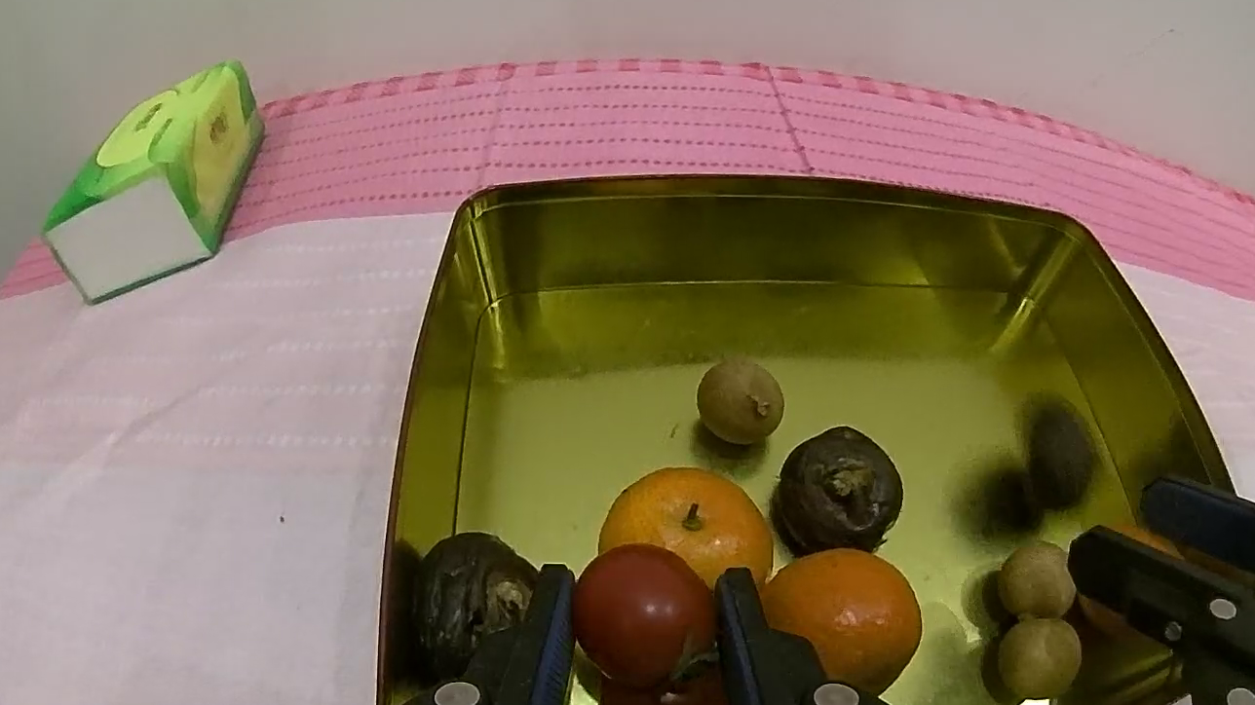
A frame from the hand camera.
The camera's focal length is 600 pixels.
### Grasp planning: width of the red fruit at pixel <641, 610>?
Around 25 mm.

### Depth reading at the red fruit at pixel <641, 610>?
Around 104 mm.

